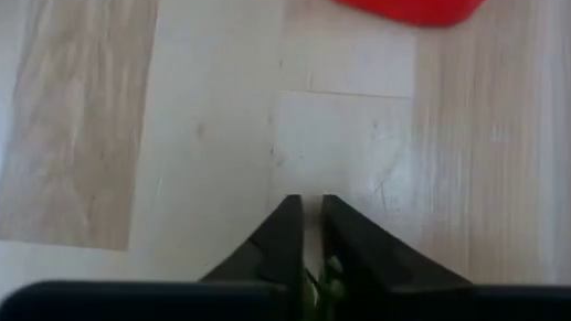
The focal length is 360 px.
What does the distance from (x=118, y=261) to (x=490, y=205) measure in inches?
4.59

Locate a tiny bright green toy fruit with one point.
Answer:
[310,307]

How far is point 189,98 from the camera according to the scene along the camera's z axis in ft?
0.38

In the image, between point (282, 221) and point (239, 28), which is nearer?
point (282, 221)

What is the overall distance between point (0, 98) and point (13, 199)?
0.04 m

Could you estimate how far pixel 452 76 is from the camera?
0.377ft

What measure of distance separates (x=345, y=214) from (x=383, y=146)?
33 mm

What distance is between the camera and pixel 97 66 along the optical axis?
119 mm

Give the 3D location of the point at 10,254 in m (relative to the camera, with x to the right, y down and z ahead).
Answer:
(-0.088, 0.030, 0.114)

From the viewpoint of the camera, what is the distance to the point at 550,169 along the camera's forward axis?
111mm

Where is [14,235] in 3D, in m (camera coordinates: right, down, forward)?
(-0.087, 0.024, 0.114)

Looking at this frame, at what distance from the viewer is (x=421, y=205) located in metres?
0.11

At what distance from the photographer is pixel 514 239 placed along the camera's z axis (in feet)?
0.36

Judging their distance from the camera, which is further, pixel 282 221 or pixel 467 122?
pixel 467 122

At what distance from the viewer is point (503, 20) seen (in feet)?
0.38

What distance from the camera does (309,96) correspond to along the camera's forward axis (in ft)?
0.38

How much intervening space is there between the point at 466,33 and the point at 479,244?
0.07m
